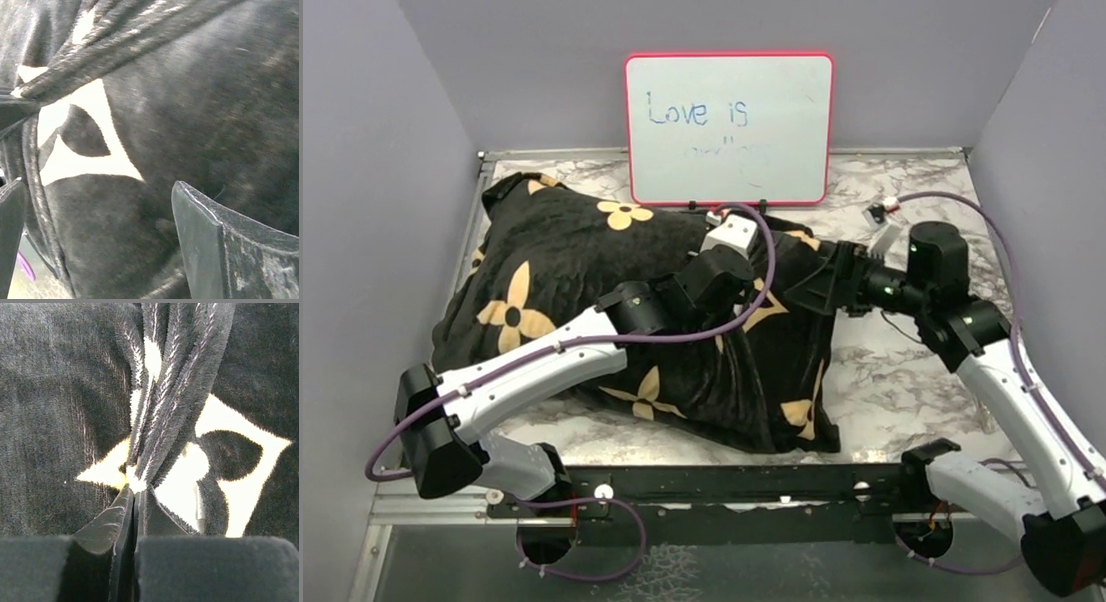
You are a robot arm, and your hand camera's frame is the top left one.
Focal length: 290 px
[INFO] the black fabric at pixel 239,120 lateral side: right
